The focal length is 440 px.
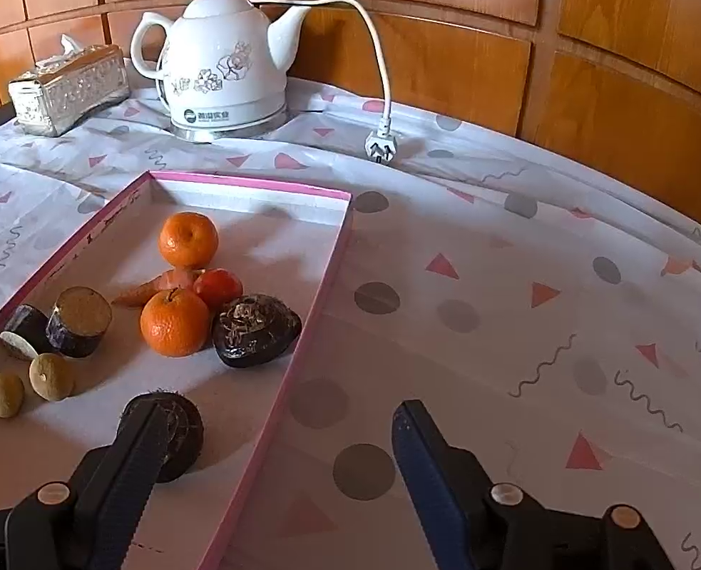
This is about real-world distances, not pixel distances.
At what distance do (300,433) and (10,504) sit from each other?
0.520 feet

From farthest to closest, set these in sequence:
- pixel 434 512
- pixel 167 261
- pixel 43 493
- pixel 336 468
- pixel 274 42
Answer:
1. pixel 274 42
2. pixel 167 261
3. pixel 336 468
4. pixel 434 512
5. pixel 43 493

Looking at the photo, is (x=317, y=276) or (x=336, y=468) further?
(x=317, y=276)

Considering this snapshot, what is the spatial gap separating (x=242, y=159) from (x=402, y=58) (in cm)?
23.6

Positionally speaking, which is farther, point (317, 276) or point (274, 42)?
point (274, 42)

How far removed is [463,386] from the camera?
24.5 centimetres

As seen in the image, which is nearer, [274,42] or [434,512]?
[434,512]

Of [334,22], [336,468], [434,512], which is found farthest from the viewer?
[334,22]

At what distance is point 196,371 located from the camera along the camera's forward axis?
0.750 feet

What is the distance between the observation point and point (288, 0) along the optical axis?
1.613 feet

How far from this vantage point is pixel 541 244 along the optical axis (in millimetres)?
353

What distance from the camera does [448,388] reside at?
0.796ft

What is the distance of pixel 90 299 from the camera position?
220mm

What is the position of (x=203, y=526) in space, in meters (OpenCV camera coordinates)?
(-0.061, 0.108, 0.165)

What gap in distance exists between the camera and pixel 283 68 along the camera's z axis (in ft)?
1.515

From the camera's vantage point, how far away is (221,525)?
142 millimetres

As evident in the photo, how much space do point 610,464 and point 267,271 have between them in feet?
0.843

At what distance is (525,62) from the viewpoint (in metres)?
0.415

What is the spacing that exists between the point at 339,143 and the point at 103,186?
0.258 m

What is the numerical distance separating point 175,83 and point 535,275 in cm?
42.0

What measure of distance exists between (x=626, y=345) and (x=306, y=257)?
0.253 m

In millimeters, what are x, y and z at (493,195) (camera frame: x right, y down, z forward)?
(130, -79, 374)

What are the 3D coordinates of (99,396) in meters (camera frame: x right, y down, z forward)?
(-0.137, 0.062, 0.208)
